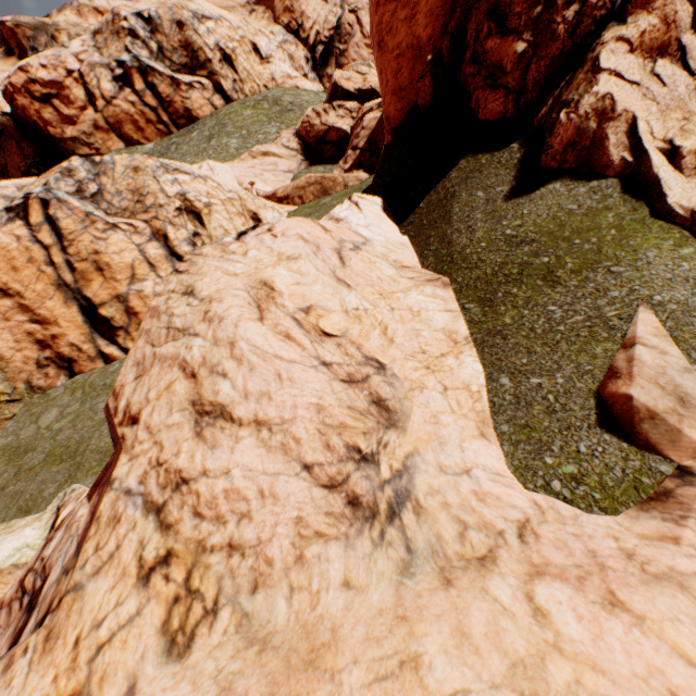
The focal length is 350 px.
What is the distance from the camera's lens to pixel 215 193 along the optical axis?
1888 cm

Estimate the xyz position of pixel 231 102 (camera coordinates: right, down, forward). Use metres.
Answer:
(-17.12, -35.92, 50.97)

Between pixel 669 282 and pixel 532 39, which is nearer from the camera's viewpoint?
pixel 669 282

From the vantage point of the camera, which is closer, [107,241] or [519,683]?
[519,683]

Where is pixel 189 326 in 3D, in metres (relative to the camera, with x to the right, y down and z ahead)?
(-1.60, -0.21, 3.51)

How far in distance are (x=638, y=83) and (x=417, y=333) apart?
14.9ft

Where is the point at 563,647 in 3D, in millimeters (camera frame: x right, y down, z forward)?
(1165, 1617, 1878)

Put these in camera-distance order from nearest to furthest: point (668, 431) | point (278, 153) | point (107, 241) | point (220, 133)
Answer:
point (668, 431), point (107, 241), point (278, 153), point (220, 133)

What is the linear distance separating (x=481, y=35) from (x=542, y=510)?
284 inches

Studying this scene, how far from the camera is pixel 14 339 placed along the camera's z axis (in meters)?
14.7

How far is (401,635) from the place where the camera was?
6.64 ft

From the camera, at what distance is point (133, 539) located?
277 centimetres

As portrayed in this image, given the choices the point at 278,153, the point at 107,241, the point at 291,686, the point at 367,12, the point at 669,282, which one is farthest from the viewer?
the point at 367,12

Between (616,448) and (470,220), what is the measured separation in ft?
11.7

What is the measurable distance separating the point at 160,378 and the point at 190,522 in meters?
1.35

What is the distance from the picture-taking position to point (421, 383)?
3537 mm

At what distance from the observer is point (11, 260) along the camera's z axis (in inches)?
572

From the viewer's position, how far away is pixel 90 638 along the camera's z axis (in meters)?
2.40

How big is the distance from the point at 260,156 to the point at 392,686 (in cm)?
3659

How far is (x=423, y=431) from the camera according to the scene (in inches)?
125

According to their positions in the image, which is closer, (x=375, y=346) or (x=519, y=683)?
(x=519, y=683)

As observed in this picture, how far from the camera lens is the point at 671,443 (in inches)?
105

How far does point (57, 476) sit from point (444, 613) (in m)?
13.0
